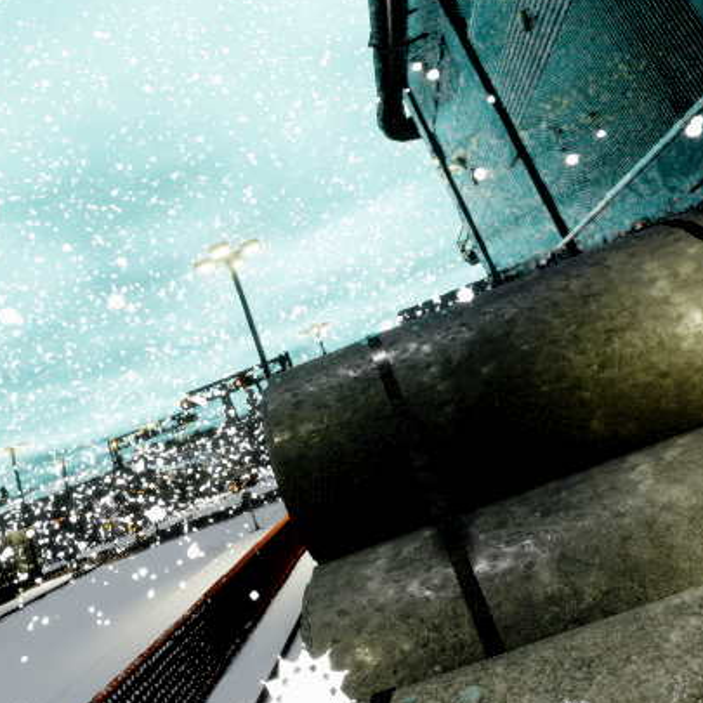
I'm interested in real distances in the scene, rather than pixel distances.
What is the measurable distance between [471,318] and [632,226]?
6.83 metres

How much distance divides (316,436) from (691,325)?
10.8ft

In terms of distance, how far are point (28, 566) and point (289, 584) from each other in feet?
123

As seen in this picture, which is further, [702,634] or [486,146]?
[486,146]

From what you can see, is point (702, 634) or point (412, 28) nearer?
point (702, 634)

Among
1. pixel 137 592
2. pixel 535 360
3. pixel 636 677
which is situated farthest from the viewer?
pixel 137 592

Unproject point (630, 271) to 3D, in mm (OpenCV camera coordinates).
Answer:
(2493, -761, 5146)

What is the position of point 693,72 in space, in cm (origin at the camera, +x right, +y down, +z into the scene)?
(447, -371, 722)

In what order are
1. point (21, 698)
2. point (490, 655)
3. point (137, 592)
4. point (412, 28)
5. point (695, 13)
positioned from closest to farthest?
point (490, 655), point (695, 13), point (21, 698), point (412, 28), point (137, 592)

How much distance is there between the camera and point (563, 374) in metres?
4.92

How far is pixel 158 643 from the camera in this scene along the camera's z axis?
7.67m

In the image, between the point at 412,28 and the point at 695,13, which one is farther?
the point at 412,28

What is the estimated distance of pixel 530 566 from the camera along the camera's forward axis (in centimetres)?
411

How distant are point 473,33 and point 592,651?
48.1ft

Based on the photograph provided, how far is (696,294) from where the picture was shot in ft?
16.1

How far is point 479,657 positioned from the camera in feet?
12.7

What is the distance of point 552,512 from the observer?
14.4 feet

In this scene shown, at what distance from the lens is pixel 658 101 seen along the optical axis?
8134 millimetres

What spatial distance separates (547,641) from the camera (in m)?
2.56

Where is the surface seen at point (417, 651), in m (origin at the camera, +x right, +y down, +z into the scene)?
(0.41, 1.92, 3.97)

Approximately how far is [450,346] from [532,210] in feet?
37.0

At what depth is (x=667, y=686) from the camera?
2.13 meters

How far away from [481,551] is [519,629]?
54 cm
